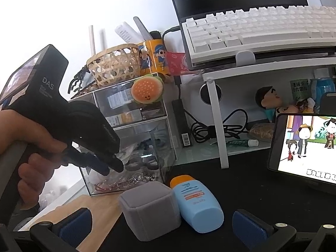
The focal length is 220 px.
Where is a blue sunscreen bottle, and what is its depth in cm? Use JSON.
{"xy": [197, 203], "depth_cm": 21.0}
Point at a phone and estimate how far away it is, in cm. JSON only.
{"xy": [332, 152], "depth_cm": 18.2}
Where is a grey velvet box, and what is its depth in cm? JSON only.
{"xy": [150, 212], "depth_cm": 19.9}
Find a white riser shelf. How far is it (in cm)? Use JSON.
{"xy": [289, 63], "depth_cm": 26.1}
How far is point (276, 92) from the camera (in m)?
0.456
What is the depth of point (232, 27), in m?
0.290
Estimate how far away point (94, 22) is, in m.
0.532
